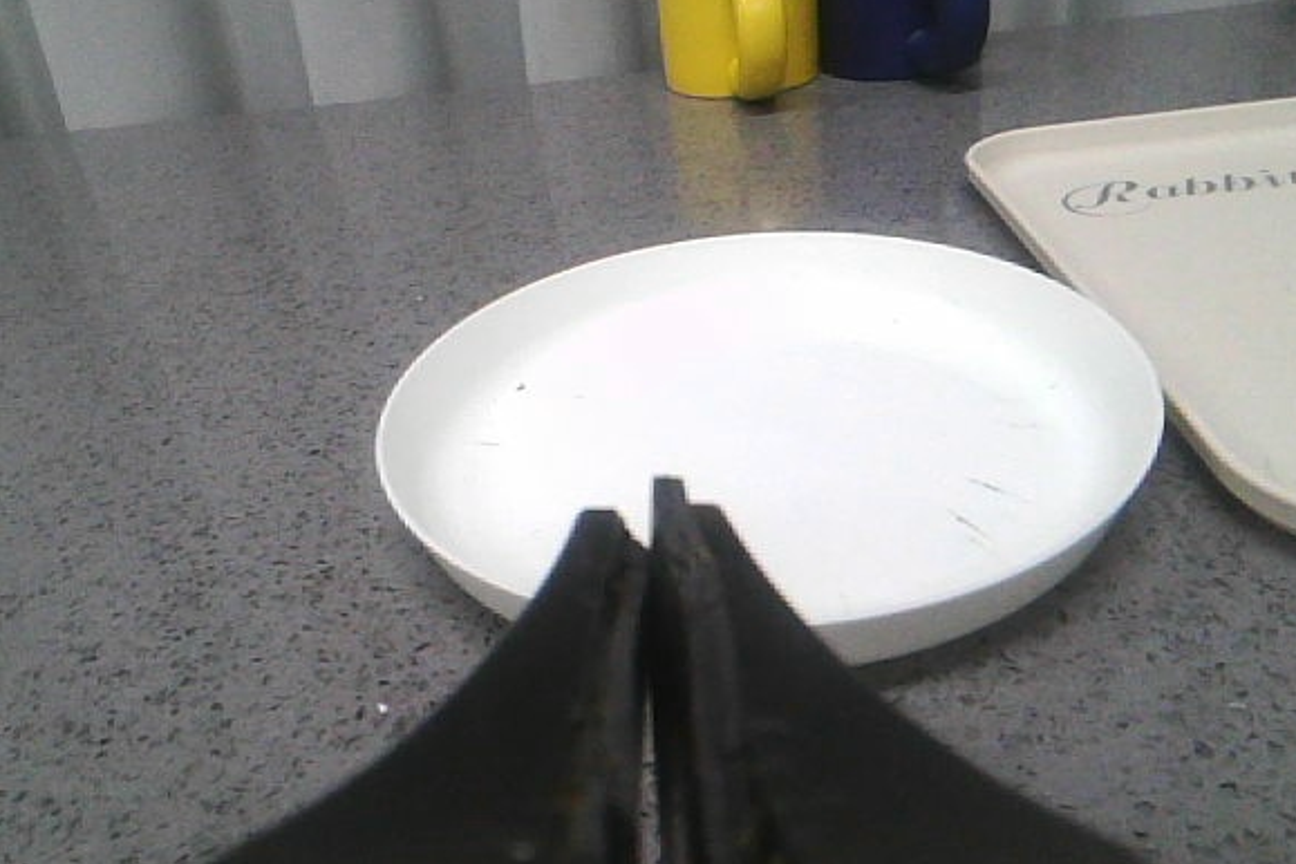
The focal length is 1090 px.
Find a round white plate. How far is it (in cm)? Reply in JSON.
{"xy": [777, 415], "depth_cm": 28.9}
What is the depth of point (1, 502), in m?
0.295
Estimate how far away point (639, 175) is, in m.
0.491
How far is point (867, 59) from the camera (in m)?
0.585
